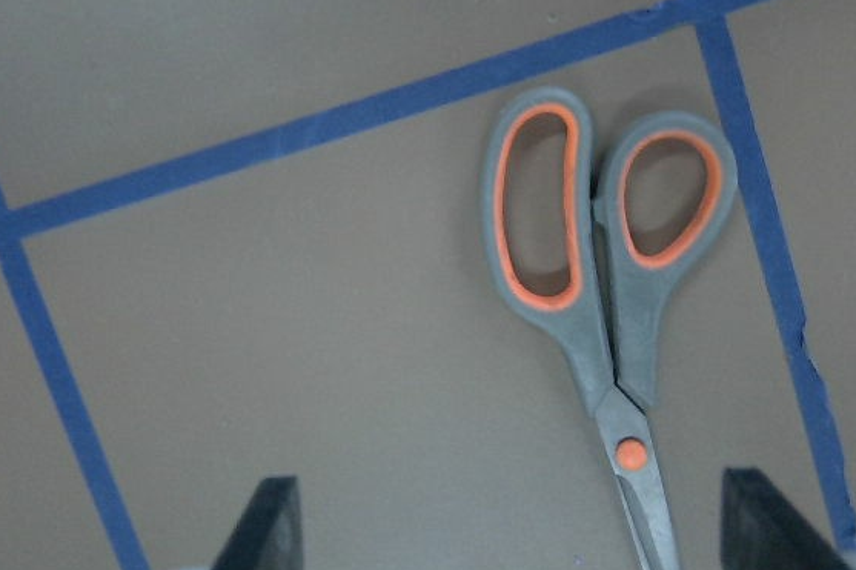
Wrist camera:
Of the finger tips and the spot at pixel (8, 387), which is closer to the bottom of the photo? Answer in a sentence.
The finger tips are closer to the bottom edge than the spot at pixel (8, 387).
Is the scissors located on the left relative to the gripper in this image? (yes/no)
No.
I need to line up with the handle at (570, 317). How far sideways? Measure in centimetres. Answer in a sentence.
Lining my fingers up with the handle at (570, 317) takes a sideways move of 2.4 cm right.
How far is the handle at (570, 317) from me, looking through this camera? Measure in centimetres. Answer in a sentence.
The camera is separated from the handle at (570, 317) by 22.4 cm.
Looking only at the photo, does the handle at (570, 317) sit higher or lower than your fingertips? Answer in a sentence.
In the photo, the handle at (570, 317) appears higher than the fingertips.
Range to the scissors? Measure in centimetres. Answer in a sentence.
In camera coordinates, the scissors has a depth of 22.8 cm.
